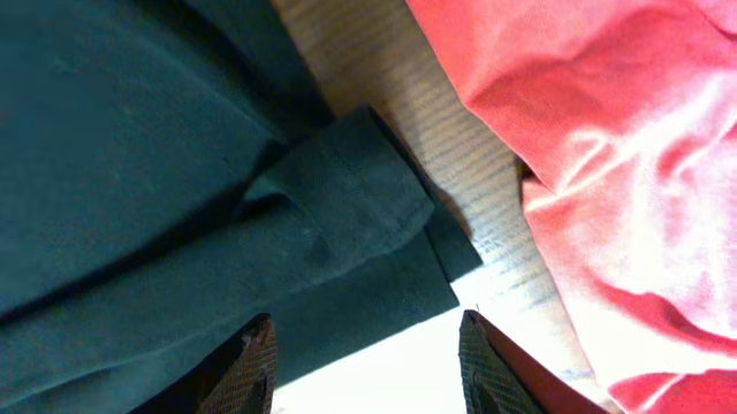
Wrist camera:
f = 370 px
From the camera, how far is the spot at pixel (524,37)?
It's roughly 12.8 cm from the lens.
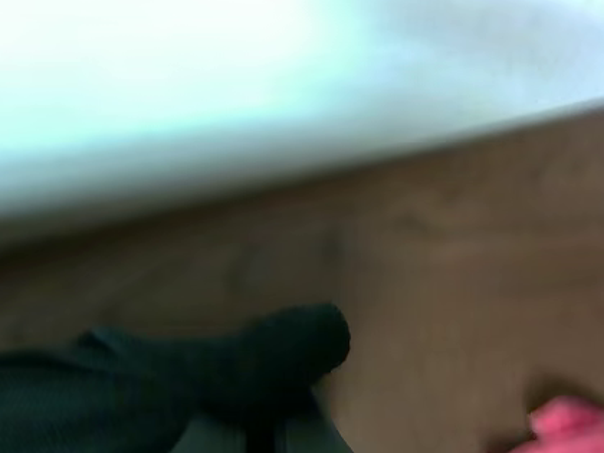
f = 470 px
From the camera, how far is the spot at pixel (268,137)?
It's roughly 37.8 cm from the lens.
